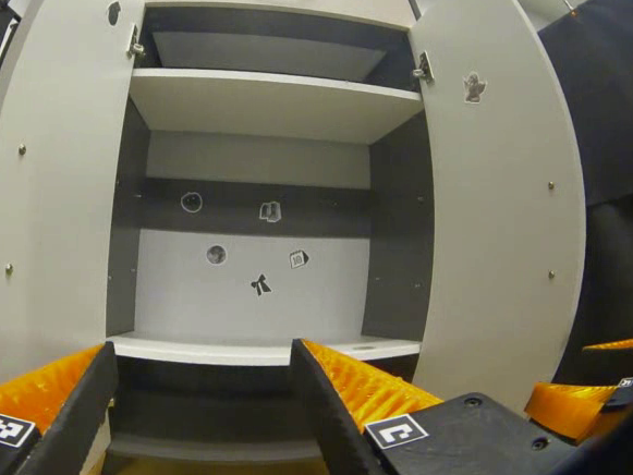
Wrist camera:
From where the picture was taken, the point at (29,270) is about 7.3 inches away.
Between the shoe cabinet at pixel (272,159) and the point at (45,20), the more distant from the lens is the shoe cabinet at pixel (272,159).
In camera coordinates, the point at (32,33) has a depth of 5.2 inches.
The point at (68,292) is at a depth of 10.0 inches.
